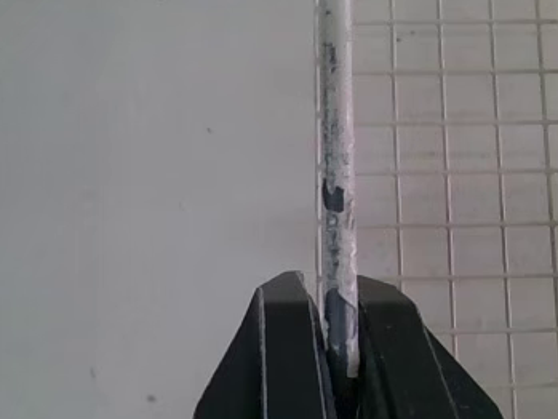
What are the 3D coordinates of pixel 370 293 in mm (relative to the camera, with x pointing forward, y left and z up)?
(82, -12, -11)

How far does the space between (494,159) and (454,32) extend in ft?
0.132

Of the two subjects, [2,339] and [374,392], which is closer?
[374,392]

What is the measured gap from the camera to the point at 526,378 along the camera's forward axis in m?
0.169

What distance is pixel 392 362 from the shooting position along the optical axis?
0.070m

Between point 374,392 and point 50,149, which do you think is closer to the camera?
point 374,392

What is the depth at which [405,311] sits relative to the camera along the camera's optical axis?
78 millimetres

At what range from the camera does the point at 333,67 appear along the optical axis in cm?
7.6

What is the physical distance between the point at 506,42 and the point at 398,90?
1.37 inches

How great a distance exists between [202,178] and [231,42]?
0.042 m

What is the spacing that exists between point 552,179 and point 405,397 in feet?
0.442

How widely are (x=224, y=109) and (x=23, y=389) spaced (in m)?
0.098

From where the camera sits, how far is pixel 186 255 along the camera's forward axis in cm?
17.8

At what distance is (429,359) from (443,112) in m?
0.127

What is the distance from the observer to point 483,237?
0.179 m

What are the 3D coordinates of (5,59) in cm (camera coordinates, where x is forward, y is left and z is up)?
(19.0, 8.2, 4.4)

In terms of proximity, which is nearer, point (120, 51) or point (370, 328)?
point (370, 328)

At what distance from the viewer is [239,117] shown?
0.185 meters

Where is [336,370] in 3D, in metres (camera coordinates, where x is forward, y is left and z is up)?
(0.074, -0.007, -0.019)

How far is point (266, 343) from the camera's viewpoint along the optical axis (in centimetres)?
7.2

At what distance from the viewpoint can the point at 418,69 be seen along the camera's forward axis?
190mm
